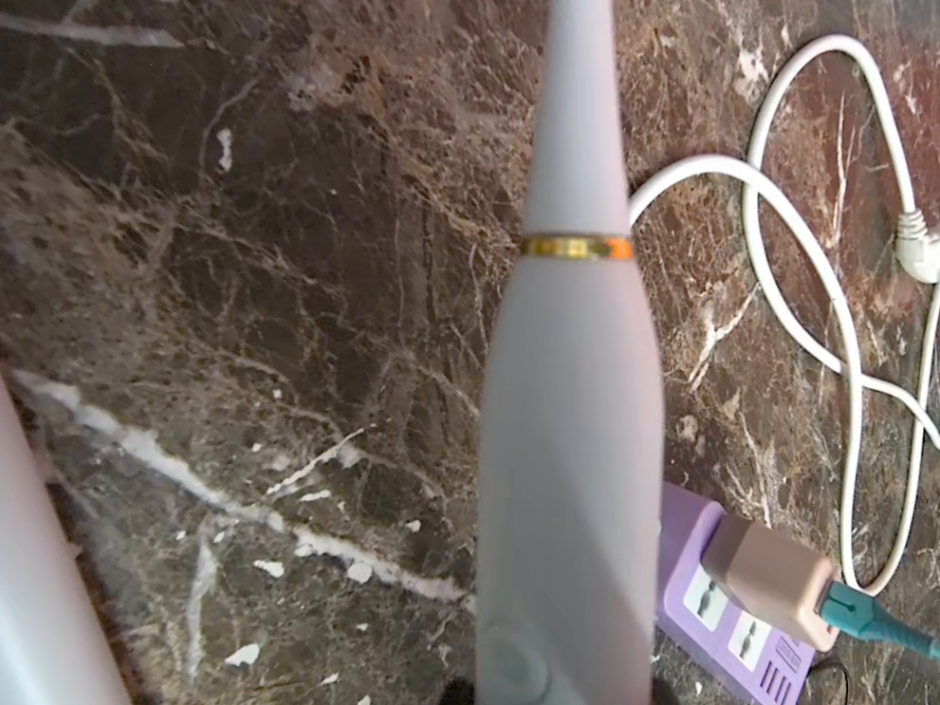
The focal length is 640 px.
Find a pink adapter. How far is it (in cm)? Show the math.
Pixel: (762, 579)
Edges: (758, 618), (798, 541)
Apparent size = sqrt((798 - 758)**2 + (618 - 541)**2) = 87 px
Actual size ~ 3.3 cm
Distance from the camera = focal length * actual size / apparent size = 640 * 3.3 / 87 = 24.3 cm
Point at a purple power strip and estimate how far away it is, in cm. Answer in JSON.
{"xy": [757, 659], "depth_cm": 31.3}
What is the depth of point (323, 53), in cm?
17.0
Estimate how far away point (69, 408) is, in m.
0.143
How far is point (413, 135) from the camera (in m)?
0.189
